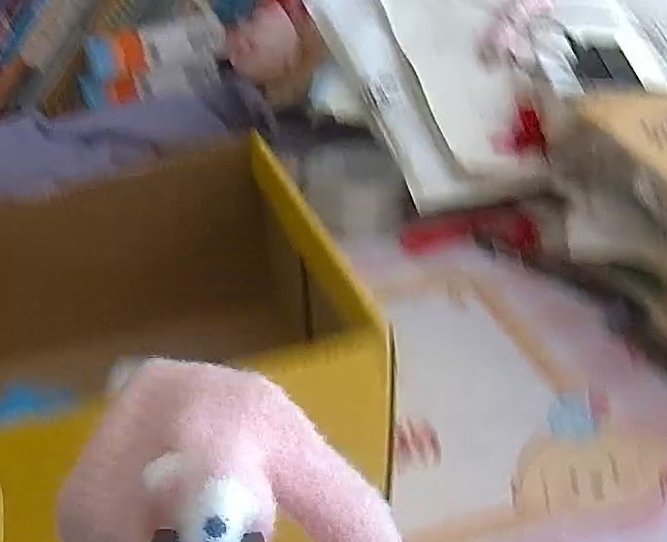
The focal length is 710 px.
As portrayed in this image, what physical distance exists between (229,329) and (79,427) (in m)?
0.23

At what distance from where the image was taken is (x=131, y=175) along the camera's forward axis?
1.369ft

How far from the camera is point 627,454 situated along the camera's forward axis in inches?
14.22

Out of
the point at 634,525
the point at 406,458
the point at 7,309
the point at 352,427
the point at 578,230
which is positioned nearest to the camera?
the point at 352,427

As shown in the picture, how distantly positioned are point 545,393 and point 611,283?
0.12 m

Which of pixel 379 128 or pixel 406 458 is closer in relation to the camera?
pixel 406 458

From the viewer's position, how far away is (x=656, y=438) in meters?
0.37

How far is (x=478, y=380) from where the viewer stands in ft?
1.37

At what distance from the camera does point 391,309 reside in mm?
478

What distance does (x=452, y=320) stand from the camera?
467mm

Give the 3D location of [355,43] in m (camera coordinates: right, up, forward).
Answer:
(0.024, 0.198, 0.610)

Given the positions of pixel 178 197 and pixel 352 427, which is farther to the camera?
pixel 178 197

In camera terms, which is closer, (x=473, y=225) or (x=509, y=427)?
(x=509, y=427)

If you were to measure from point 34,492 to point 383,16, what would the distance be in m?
0.52

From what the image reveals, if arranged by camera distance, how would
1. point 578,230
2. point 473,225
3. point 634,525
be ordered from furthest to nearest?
point 473,225 → point 578,230 → point 634,525

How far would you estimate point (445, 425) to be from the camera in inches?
15.21

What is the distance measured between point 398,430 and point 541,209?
25.1 centimetres

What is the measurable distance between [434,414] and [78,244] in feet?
0.77

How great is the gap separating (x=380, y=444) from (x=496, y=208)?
12.68 inches

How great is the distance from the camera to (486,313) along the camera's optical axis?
1.551 feet

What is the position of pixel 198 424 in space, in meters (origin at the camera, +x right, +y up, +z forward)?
(-0.027, -0.031, 0.143)

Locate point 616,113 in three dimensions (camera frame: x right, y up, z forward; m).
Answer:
(0.203, 0.115, 0.481)

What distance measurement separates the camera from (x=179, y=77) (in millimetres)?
755
